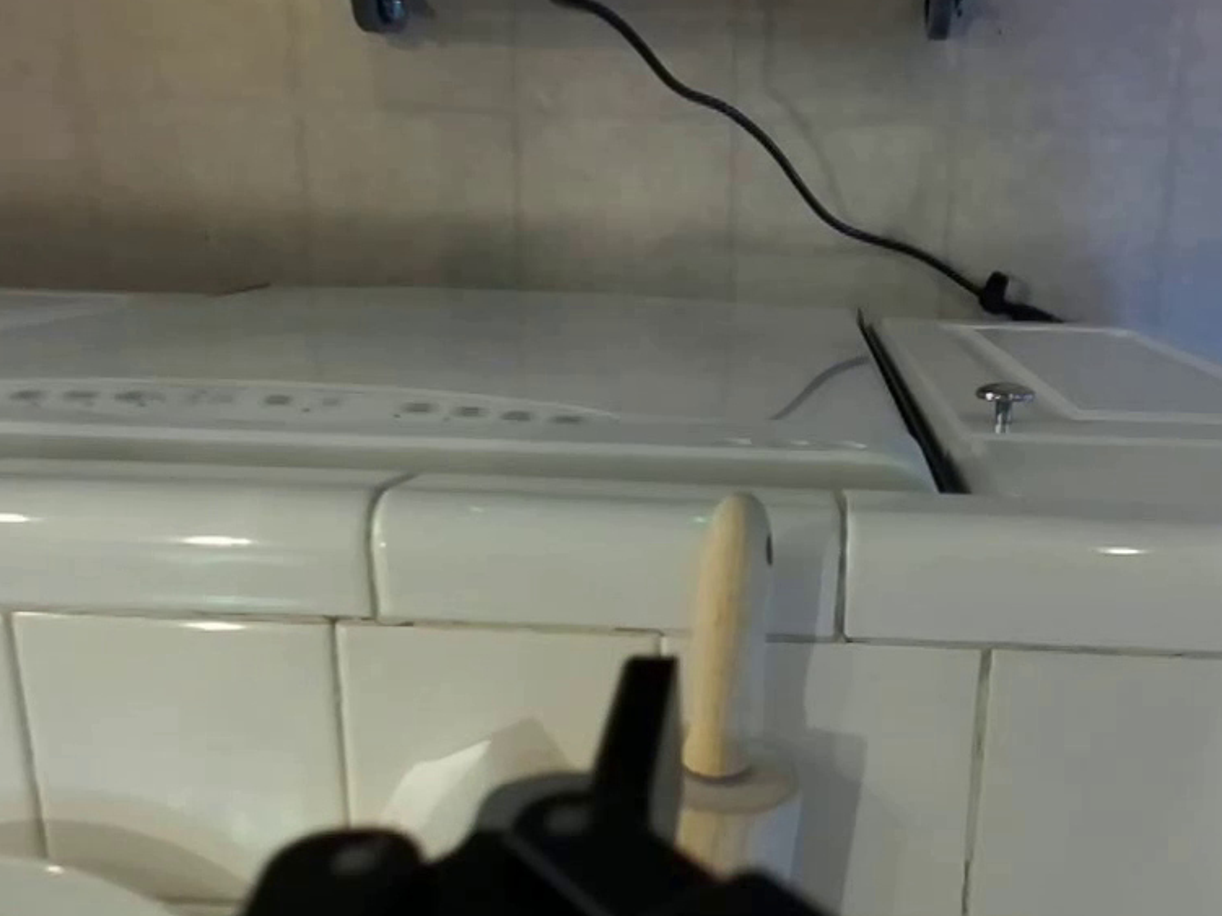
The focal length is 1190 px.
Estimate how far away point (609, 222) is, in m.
1.291
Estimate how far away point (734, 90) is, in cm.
125.1
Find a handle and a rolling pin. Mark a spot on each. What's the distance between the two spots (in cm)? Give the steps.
Handle: pixel (731, 614), depth ≈ 36.8 cm
Rolling pin: pixel (737, 825), depth ≈ 36.9 cm
Difference in the image plane ≈ 6.6 cm
Depth difference = 36.9 − 36.8 = 0.1 cm
Total distance = √(difference in the image plane² + depth difference²) = √(6.6² + 0.1²) = 6.6 cm
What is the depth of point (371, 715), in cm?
41.8
